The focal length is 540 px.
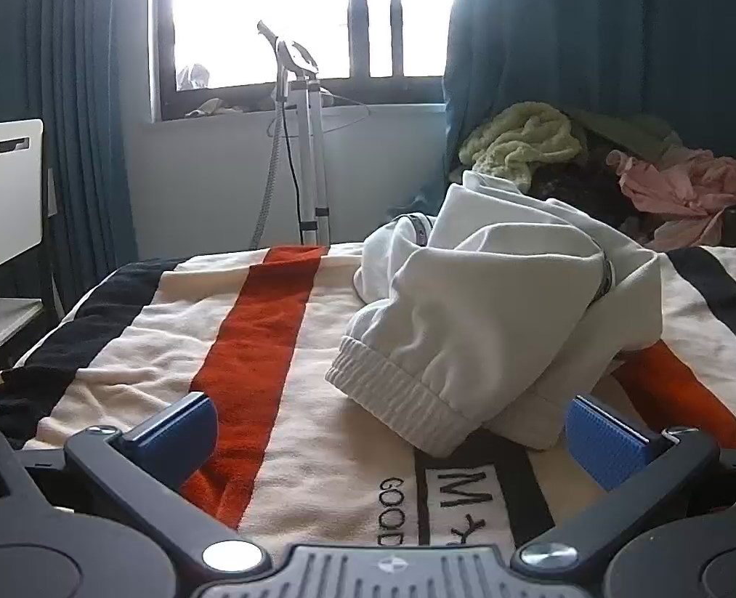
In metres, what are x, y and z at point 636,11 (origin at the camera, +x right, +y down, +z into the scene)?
(0.939, -1.001, 1.534)

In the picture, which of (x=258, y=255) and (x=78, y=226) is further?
(x=78, y=226)

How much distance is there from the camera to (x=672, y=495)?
0.072 metres

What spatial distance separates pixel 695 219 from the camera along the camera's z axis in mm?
1226

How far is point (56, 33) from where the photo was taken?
154.2cm

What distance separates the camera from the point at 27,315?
1377 millimetres

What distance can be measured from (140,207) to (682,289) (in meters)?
1.774

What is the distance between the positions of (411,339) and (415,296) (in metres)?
0.035

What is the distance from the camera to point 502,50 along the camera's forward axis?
1.584m

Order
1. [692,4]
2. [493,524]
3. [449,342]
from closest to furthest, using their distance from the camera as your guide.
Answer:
[493,524] < [449,342] < [692,4]

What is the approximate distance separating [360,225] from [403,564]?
1805 mm

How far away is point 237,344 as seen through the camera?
0.560m

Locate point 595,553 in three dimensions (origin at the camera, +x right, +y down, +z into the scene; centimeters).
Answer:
(2.9, 3.4, 6.1)

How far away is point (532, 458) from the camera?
1.217 feet

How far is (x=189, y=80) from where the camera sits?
1.817m

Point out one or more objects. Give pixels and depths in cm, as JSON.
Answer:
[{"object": "striped bed", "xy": [258, 344], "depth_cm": 56.0}]

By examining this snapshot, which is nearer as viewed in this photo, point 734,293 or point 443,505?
point 443,505

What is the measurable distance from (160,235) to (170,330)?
1.425 m
